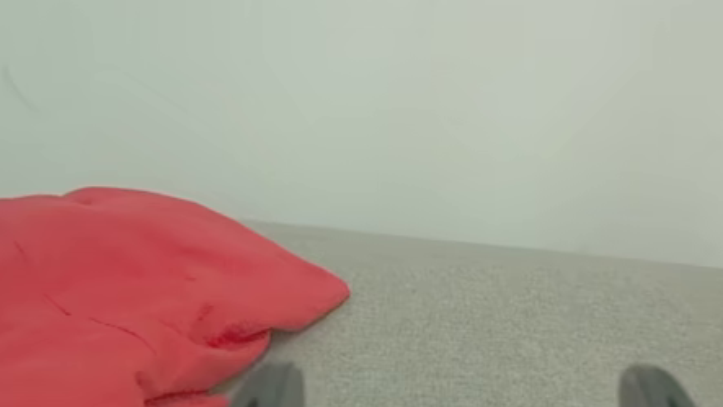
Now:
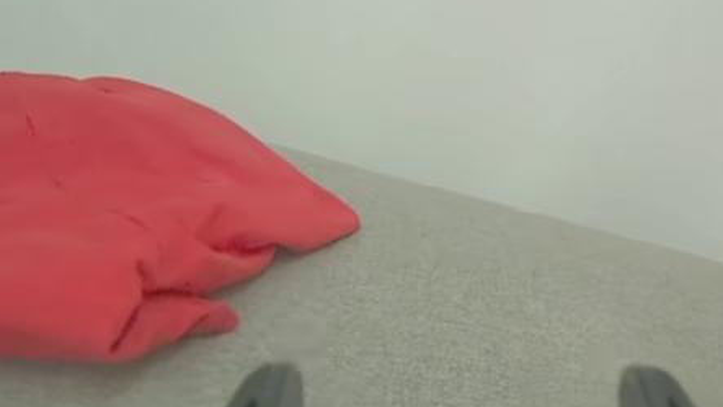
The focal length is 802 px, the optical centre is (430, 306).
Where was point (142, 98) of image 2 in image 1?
[123, 204]
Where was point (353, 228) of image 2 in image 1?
[343, 297]
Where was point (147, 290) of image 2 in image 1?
[149, 398]
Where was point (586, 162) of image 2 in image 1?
[567, 186]
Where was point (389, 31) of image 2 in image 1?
[355, 92]
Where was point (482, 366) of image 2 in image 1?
out of view
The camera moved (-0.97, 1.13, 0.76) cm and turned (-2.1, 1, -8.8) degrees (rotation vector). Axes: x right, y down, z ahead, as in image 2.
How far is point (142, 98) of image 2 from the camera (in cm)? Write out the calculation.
Same point in image 1: (123, 204)
Lens distortion: small
With the camera's turn undone = (123, 204) rotated by (2.1, -1, 8.8) degrees = (127, 126)
Shift in y = 126 - 98 = 28 px
Pixels from centre = 126 - 306 = -180 px
Depth = (focal length · move down - pixels from centre · move ahead) / shift = (802 · 1.13 - (-180) · 0.76) / 28 = (906.26 - (-136.8)) / 28 = 1043.06 / 28 = 37.3 cm
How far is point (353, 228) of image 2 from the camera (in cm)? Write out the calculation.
Same point in image 1: (343, 297)
Lens distortion: small
With the camera's turn undone = (343, 297) rotated by (2.1, -1, 8.8) degrees = (333, 253)
Shift in y = 253 - 228 = 25 px
Pixels from centre = 253 - 306 = -53 px
Depth = (focal length · move down - pixels from centre · move ahead) / shift = (802 · 1.13 - (-53) · 0.76) / 25 = (906.26 - (-40.28)) / 25 = 946.54 / 25 = 37.9 cm
